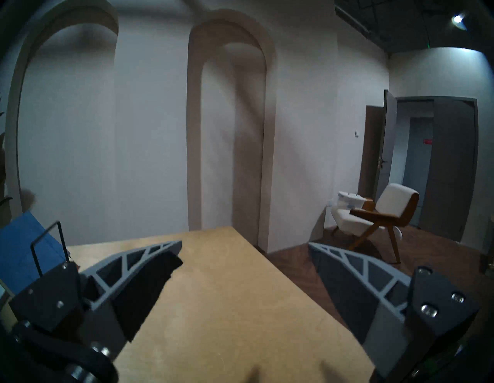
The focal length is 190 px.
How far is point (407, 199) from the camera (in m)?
1.597
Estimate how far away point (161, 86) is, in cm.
119.2
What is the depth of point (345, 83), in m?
2.297
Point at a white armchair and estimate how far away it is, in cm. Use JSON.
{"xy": [393, 210], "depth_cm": 177.1}
